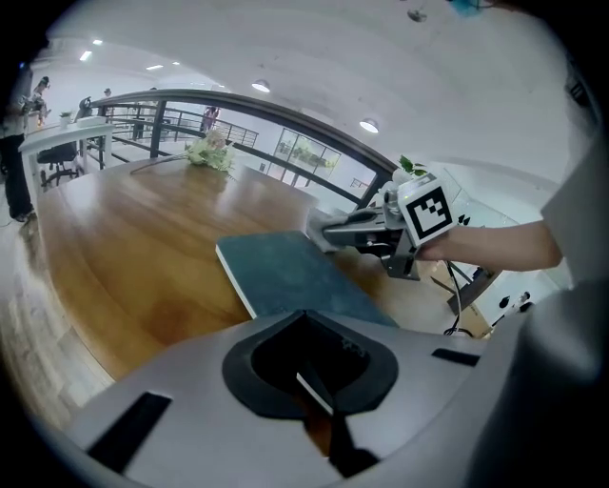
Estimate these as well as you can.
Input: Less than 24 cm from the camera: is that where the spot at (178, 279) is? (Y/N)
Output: Y
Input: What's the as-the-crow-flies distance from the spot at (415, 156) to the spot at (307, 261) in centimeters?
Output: Approx. 418.3 cm
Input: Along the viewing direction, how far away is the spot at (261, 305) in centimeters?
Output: Approx. 11.8 cm
